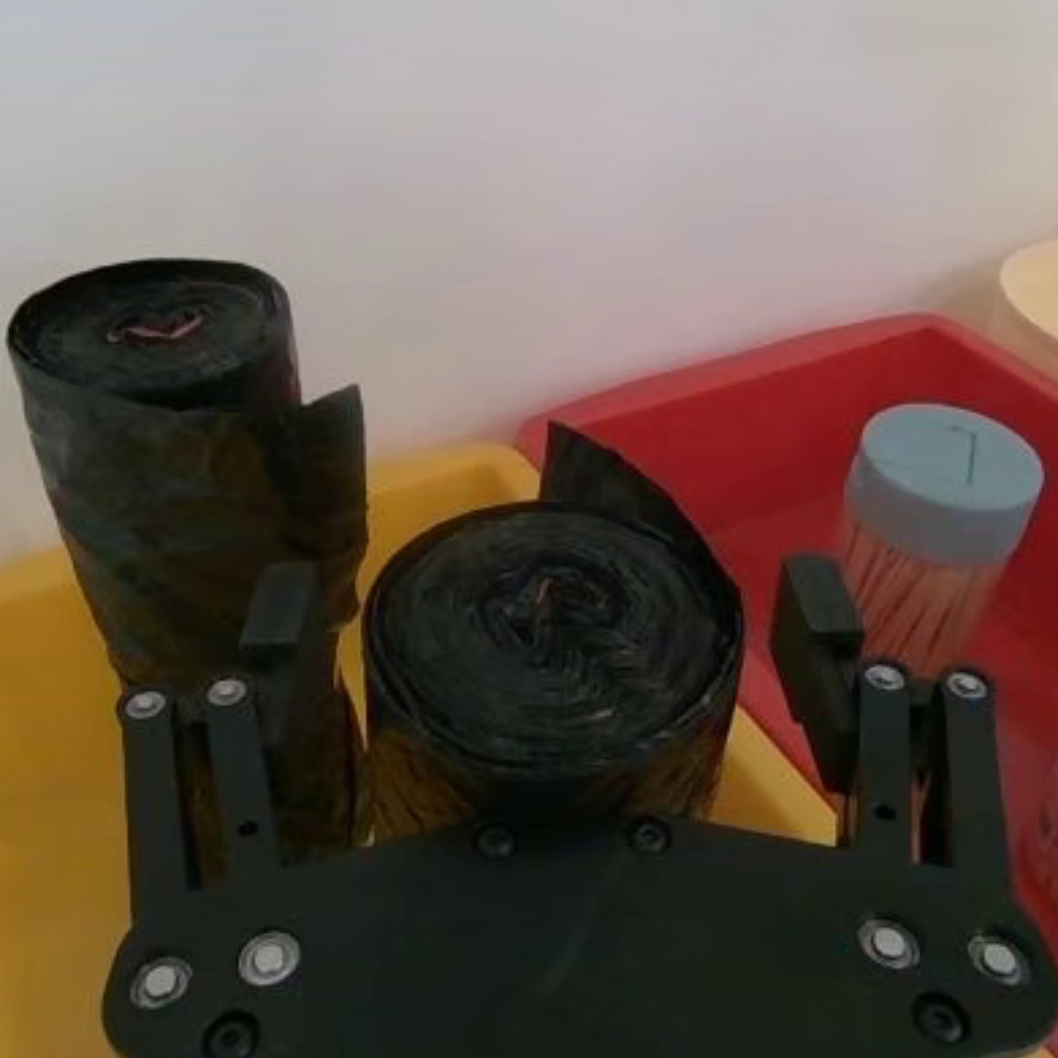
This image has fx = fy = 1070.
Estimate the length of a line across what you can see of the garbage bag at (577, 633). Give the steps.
Physical size ≈ 5.2 cm
Opposite edges: (364, 633), (741, 633)
Size in pixels = 741 − 364 = 377 px
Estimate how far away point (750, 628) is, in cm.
35.8
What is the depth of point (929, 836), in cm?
14.1
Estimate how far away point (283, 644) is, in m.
0.16
